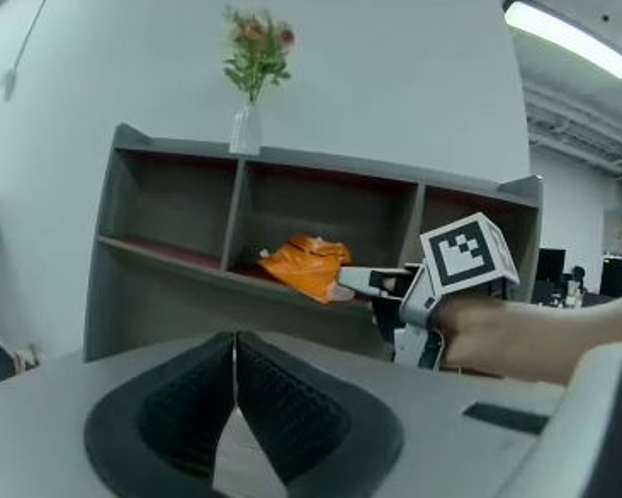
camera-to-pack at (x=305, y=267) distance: 0.44 m
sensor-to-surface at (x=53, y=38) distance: 0.50 m
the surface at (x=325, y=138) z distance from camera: 0.57 m
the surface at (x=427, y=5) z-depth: 0.54 m
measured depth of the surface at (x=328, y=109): 0.57 m
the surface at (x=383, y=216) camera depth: 0.57 m
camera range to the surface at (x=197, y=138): 0.57 m
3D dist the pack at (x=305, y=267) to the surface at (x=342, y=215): 0.19 m
